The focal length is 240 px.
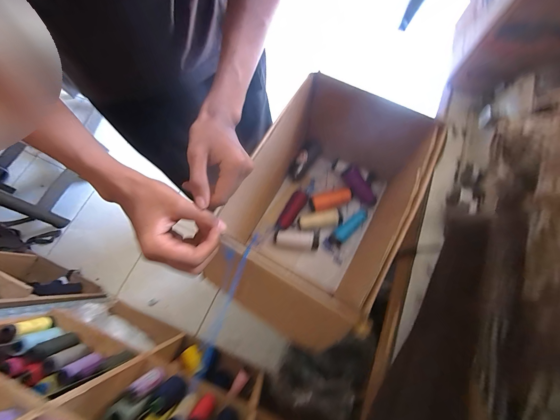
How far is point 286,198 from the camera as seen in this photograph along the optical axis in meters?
0.659

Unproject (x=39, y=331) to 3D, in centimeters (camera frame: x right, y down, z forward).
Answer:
(-64.6, 32.6, 65.3)

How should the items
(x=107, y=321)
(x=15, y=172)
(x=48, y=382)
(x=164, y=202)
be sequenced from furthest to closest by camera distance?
(x=15, y=172), (x=107, y=321), (x=48, y=382), (x=164, y=202)

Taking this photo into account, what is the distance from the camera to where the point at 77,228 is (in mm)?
1172

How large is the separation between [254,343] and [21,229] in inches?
49.12

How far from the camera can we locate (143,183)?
0.845 feet

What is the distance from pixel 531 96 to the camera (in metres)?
0.364

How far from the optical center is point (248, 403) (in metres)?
0.691

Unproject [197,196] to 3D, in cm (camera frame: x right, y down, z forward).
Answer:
(-8.9, -1.4, 26.3)

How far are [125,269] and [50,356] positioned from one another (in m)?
0.557

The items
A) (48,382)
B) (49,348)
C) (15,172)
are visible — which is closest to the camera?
(48,382)

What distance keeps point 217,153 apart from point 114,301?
3.651ft

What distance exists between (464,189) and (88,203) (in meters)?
1.501

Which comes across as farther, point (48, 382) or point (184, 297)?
point (184, 297)

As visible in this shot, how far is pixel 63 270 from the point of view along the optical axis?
1.078 meters

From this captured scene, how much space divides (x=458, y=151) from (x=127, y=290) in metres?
1.277

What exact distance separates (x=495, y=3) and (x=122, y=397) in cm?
109.1

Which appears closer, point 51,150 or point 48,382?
point 51,150

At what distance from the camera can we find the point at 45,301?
0.803 m

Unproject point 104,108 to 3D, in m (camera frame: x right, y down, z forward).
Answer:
(-0.333, -0.191, 0.462)

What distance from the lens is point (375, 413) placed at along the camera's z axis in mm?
296

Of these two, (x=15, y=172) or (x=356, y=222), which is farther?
(x=15, y=172)

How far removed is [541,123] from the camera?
0.573 feet
